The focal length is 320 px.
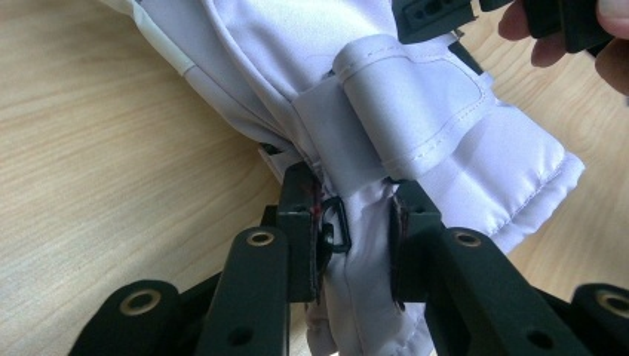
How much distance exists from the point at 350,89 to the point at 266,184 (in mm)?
89

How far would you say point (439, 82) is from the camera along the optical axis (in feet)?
0.326

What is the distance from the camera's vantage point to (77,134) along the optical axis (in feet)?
0.472

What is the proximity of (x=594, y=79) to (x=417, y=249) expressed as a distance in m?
0.370

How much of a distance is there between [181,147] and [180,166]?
1.1 cm

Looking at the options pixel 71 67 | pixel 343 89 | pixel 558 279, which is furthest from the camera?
pixel 558 279

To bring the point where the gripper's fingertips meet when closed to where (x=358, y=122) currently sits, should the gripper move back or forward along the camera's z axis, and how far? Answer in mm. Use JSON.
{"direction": "back", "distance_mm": 26}

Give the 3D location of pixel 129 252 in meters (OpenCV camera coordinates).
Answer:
(-0.074, 0.030, 0.128)

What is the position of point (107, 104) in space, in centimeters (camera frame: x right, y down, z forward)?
(-10.0, -3.6, 15.4)

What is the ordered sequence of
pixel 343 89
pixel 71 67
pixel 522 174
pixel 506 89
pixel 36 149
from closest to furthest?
pixel 343 89, pixel 522 174, pixel 36 149, pixel 71 67, pixel 506 89

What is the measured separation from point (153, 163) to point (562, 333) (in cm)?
15.3

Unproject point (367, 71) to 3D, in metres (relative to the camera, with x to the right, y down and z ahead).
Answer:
(0.013, -0.026, 0.079)

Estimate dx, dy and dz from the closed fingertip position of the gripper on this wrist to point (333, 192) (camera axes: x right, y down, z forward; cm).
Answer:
(-0.4, -0.3, -1.9)

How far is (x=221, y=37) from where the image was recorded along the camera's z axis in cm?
9.5

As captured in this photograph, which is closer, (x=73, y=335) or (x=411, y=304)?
(x=411, y=304)

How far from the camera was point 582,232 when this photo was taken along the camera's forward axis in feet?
0.699

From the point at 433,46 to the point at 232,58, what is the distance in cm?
6.7

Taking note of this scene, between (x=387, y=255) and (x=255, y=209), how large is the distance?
0.080 m

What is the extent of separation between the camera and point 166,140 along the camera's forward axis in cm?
15.5

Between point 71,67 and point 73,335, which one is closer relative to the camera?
point 73,335

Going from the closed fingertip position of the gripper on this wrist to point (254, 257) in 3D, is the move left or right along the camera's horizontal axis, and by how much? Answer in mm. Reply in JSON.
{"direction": "left", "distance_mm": 22}

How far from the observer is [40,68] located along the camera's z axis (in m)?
0.153

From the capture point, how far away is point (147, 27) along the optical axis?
0.099m

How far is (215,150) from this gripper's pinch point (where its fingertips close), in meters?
0.078

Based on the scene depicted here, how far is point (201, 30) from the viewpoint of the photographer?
0.328 feet

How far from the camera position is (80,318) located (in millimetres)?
114

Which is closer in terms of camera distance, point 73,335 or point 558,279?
point 73,335
